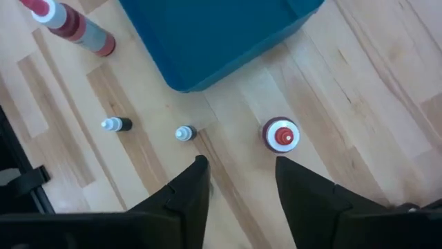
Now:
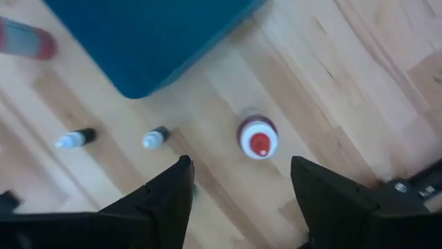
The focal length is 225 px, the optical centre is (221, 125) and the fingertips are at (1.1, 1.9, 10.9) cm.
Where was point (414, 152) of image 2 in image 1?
[428, 182]
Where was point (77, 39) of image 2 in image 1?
[139, 37]
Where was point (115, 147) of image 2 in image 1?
[145, 139]
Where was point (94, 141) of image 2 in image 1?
[129, 130]
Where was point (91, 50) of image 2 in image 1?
[151, 47]
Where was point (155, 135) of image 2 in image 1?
[187, 129]
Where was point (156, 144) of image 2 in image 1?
[186, 136]
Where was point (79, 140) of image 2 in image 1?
[118, 125]
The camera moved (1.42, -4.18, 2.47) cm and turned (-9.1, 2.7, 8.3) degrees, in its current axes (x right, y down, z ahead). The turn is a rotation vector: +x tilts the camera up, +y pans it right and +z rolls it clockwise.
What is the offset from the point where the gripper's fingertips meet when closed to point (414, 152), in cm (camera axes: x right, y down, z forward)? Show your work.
Same point in image 1: (428, 182)
Lens distortion: small
With the camera's turn undone = (428, 182) rotated by (9.1, -2.7, -8.3) degrees = (409, 116)
Disparity in y = 116 - 152 = -36 px
Pixels from centre = 116 - 125 = -9 px
Depth = (focal length × move down - pixels from centre × move ahead) / disparity = (225 × (-4.18) - (-9) × 2.47) / (-36) = (-940.5 - (-22.23)) / (-36) = -918.27 / (-36) = 25.5 cm
Right of the camera ≈ 22.2 cm
Down from the camera ≈ 3.0 cm
From the fingertips = (right, down, depth) - fingertips = (22.2, 3.0, 25.5) - (1.1, 1.9, 10.9) = (21.1, 1.1, 14.6) cm
Is that point where the fingertips would close? no
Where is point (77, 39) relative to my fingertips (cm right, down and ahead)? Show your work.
Same point in image 1: (139, 37)
Lens distortion: small
With the camera's turn undone = (139, 37) rotated by (9.1, -2.7, -8.3) degrees = (104, 6)
Disparity in y = 6 - 39 = -33 px
Pixels from centre = 6 - 125 = -119 px
Depth = (focal length × move down - pixels from centre × move ahead) / disparity = (225 × (-4.18) - (-119) × 2.47) / (-33) = (-940.5 - (-293.93)) / (-33) = -646.57 / (-33) = 19.6 cm
Right of the camera ≈ -12.7 cm
Down from the camera ≈ -7.6 cm
From the fingertips = (right, down, depth) - fingertips = (-12.7, -7.6, 19.6) - (1.1, 1.9, 10.9) = (-13.8, -9.5, 8.7) cm
Is that point where the fingertips would close? no
